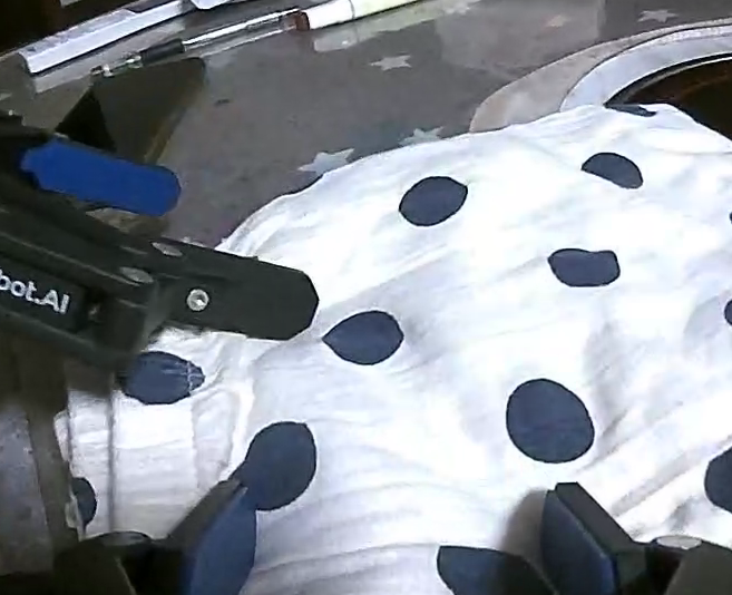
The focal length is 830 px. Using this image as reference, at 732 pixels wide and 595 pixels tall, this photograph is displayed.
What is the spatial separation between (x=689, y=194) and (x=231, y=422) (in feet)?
0.506

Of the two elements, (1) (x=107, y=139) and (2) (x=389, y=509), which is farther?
(1) (x=107, y=139)

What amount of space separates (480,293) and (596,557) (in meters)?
0.108

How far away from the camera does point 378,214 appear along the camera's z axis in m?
0.233

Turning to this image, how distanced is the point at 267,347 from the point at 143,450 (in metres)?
0.047

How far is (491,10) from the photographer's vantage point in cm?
50.1

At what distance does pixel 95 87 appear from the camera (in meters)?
0.499

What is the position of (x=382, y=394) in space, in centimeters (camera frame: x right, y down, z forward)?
(0.4, 2.1, 18.1)

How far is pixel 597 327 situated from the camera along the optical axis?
191 mm

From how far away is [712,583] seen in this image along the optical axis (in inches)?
3.15

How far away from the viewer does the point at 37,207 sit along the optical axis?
17.5 cm

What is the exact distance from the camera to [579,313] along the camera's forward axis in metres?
0.195

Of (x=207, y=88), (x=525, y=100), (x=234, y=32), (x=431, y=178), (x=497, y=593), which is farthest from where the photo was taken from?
(x=234, y=32)

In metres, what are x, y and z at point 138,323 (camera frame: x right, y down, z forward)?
(-0.047, 0.005, 0.165)

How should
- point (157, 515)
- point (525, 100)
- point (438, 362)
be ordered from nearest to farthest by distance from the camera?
point (157, 515) → point (438, 362) → point (525, 100)

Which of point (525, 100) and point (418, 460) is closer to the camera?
point (418, 460)

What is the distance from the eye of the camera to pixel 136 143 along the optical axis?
402 mm

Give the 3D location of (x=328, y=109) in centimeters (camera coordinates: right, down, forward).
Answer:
(-1.9, -9.4, 40.7)

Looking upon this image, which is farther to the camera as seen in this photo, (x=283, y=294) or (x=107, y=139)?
(x=107, y=139)

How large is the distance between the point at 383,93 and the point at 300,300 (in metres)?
0.235

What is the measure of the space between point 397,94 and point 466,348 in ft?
0.807

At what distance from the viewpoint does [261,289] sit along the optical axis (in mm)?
199

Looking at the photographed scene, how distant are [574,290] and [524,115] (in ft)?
0.594
